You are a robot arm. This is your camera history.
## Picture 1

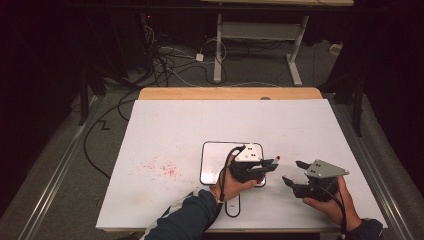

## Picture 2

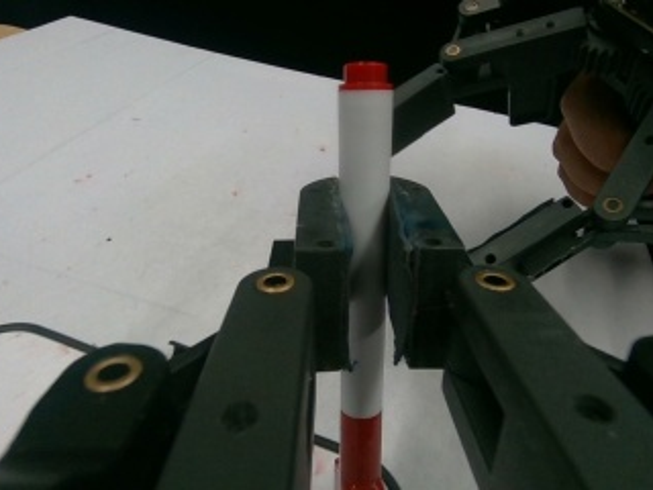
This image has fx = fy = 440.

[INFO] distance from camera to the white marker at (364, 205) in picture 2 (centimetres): 10
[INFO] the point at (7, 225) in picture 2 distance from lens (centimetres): 21
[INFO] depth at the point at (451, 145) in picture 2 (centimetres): 32
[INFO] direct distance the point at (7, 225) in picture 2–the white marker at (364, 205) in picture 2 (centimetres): 19
